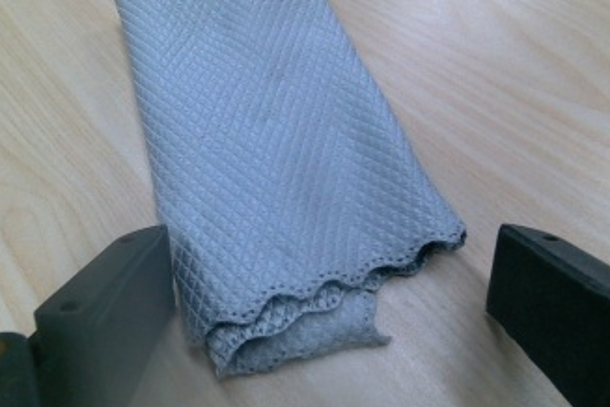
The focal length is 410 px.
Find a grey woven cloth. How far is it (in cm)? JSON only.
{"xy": [305, 210], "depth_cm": 10.5}
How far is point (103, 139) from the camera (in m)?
0.129
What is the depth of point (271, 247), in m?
0.098
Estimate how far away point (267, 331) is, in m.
0.089
